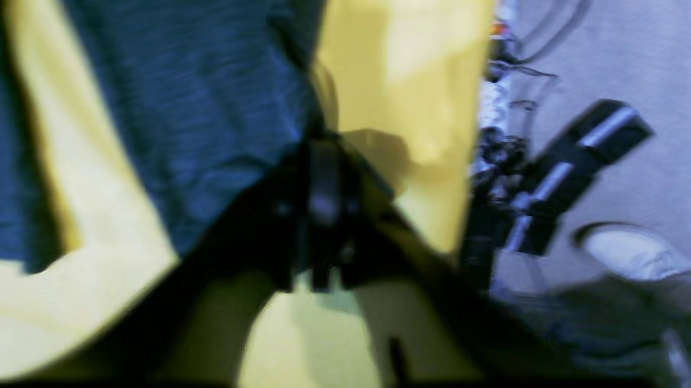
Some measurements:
How much is the width of the white shoe at (623, 247)? No need to be exact.

12cm.

Need depth of the white shoe at (623, 247) from the camera. No need to be exact.

75cm.

